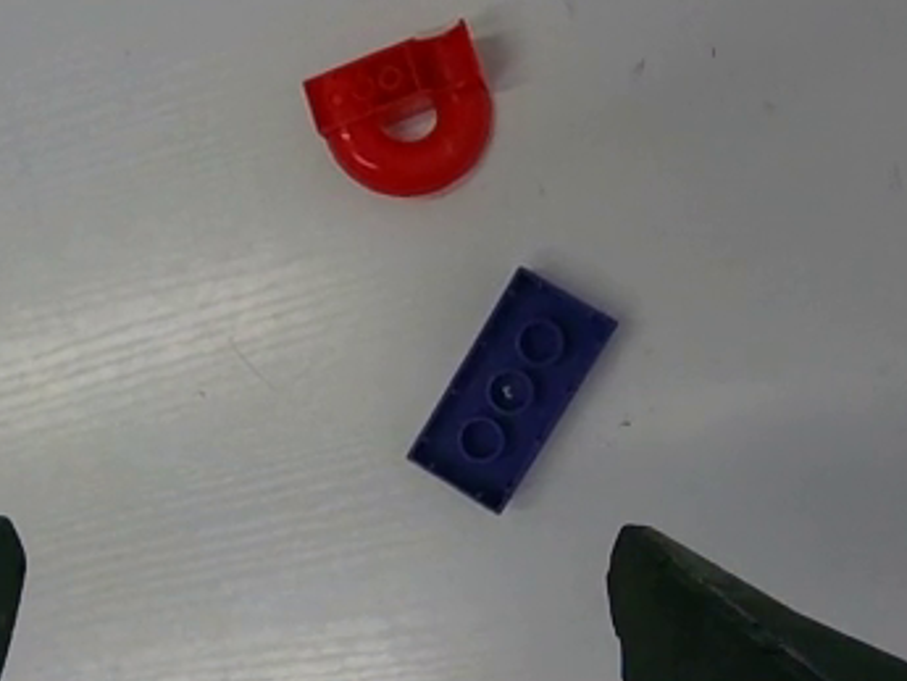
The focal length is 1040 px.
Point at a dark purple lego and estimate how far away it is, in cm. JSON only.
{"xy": [540, 345], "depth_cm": 29.4}
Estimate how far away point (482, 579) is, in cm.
31.1
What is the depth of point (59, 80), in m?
0.327
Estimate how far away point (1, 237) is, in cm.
33.6
